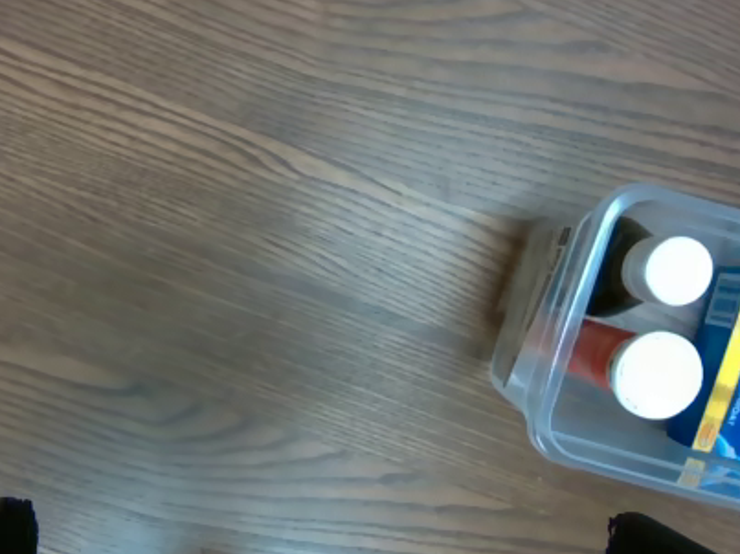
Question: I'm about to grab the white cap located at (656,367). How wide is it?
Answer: I'd estimate 37mm.

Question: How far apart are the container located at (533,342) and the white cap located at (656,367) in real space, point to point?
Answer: roughly 63mm

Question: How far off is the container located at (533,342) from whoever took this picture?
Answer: Maybe 284mm.

